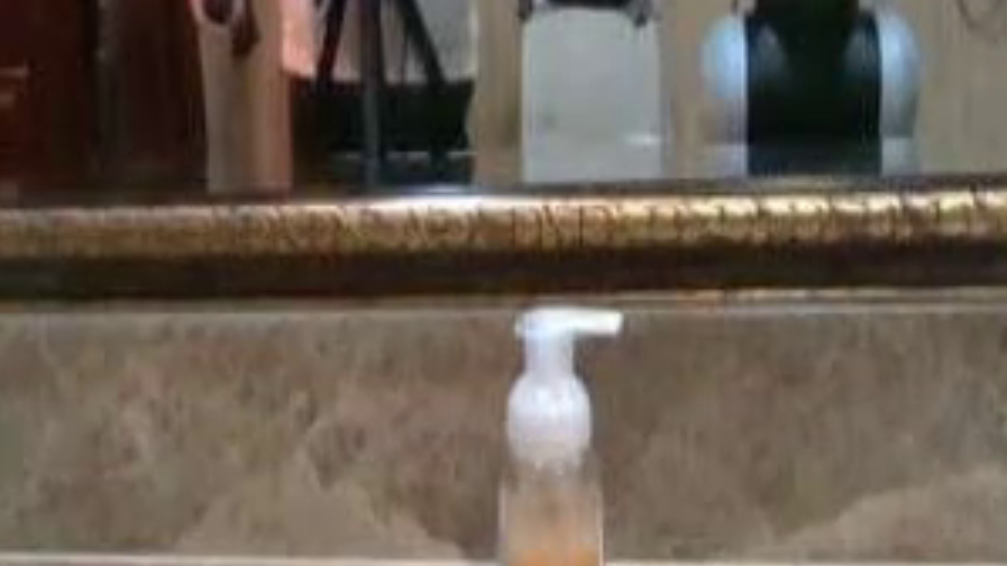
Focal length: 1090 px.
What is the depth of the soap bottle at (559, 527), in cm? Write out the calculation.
True size ≈ 4.8 cm
Edge pixels: (499, 526), (600, 529)
Size in pixels = √((600 − 499)² + (529 − 526)²) = 101 px
Depth = focal length × true size ÷ size in pixels = 1090 × 4.8 ÷ 101 = 51.8 cm
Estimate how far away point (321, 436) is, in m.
0.646
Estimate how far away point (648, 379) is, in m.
0.622
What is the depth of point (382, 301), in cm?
63.2
